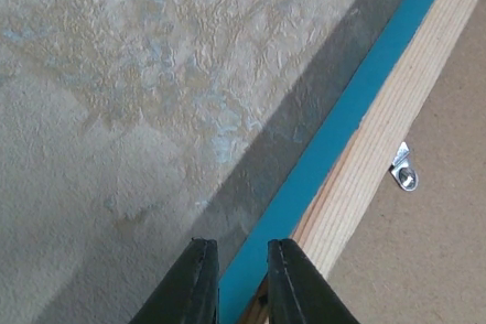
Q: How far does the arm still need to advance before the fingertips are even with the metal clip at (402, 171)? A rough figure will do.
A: 42 mm.
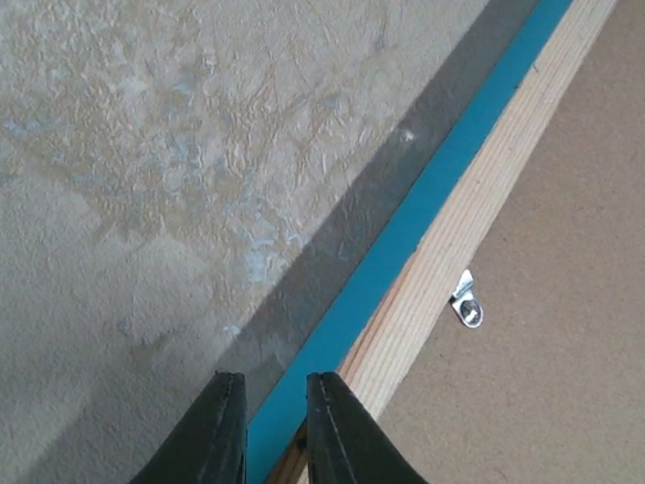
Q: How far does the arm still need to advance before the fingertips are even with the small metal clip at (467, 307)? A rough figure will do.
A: 40 mm.
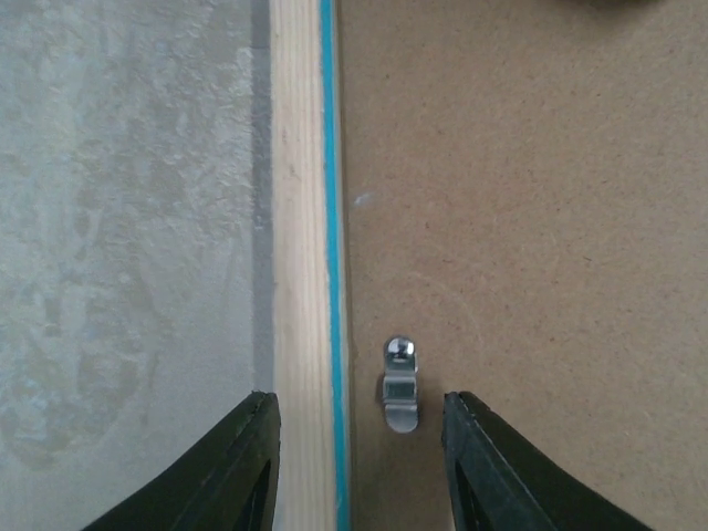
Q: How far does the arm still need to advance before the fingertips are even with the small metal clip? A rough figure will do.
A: 15 mm.
